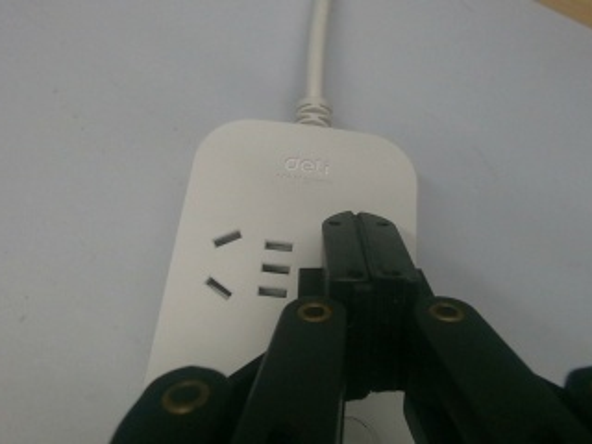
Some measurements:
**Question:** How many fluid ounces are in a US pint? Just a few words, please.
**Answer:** 16 fluid ounces

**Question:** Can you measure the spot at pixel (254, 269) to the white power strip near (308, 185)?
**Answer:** 2.9 centimetres.

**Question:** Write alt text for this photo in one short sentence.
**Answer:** A black gripper hovers over a white deli power strip lying on a pale surface.

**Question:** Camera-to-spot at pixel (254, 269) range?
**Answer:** 10.9 centimetres.

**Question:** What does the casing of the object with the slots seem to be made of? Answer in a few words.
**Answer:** White plastic

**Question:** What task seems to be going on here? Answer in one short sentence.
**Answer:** The gripper seems to be reaching toward a power strip, though it isn't clear what it will do with it.

